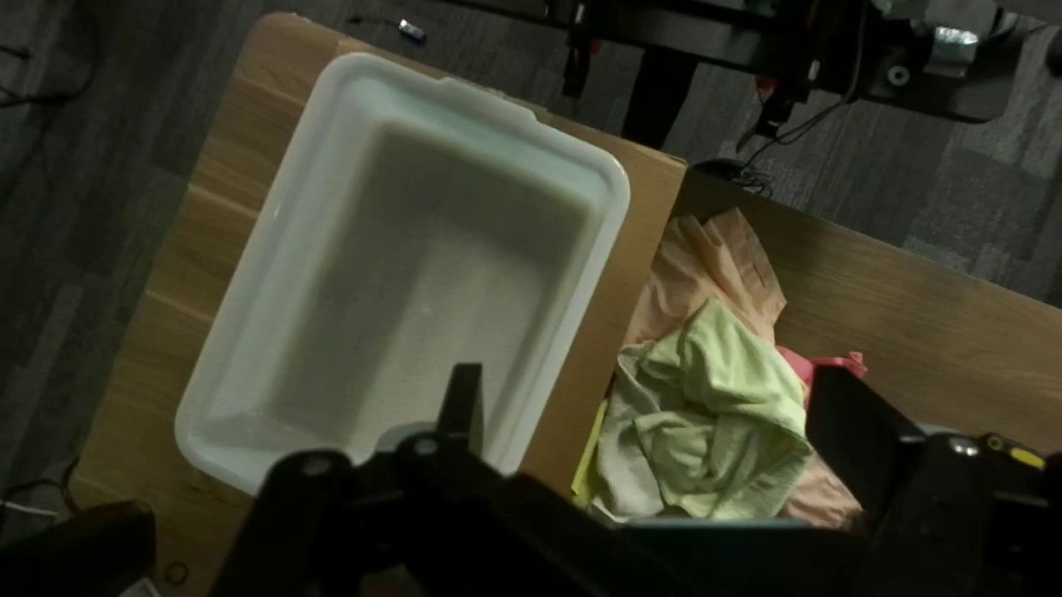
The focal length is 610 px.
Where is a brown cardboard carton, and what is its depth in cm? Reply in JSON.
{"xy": [617, 278], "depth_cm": 56.5}
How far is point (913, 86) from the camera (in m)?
0.599
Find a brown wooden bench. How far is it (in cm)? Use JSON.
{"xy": [905, 332], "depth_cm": 80.7}
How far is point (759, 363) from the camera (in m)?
0.728
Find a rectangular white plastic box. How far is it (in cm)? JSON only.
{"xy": [415, 291], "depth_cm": 57.4}
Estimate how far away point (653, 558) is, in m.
0.077
